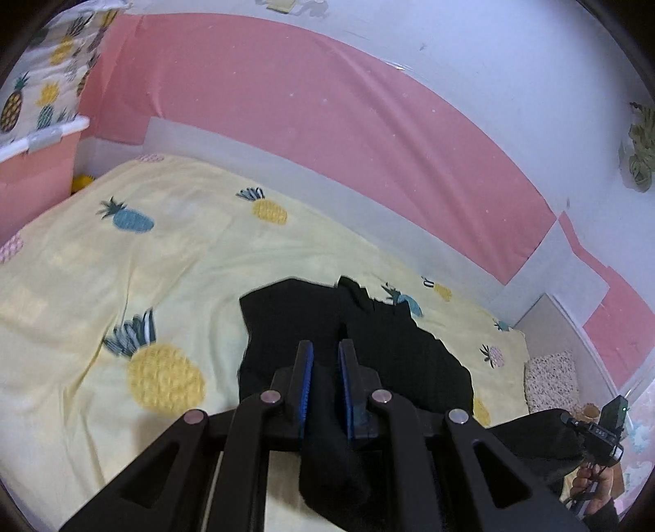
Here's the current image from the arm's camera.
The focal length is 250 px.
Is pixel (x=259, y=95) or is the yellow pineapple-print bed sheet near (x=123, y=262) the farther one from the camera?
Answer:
It's pixel (x=259, y=95).
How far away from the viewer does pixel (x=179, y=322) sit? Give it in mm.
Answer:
347mm, roughly.
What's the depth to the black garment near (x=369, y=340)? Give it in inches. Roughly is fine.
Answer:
Around 19in.
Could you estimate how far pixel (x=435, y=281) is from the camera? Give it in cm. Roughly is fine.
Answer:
Estimated at 98cm.
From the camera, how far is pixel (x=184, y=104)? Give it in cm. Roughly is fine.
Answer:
Roughly 59cm from the viewpoint.
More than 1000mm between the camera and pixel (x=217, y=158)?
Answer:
no
